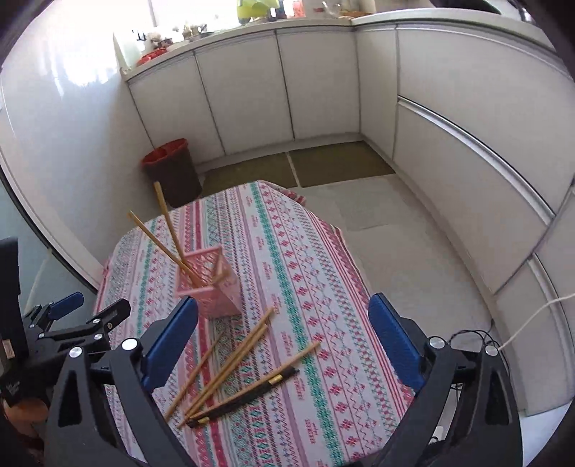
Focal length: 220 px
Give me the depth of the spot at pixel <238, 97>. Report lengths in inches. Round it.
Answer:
37 in.
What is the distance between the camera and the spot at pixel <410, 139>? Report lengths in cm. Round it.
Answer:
70 cm.
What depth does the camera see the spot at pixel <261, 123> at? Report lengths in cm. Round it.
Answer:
107 cm.
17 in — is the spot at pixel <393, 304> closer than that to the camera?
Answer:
No.
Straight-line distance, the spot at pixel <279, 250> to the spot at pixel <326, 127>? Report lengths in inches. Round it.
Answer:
39 in.
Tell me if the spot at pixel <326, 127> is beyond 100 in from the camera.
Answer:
No.
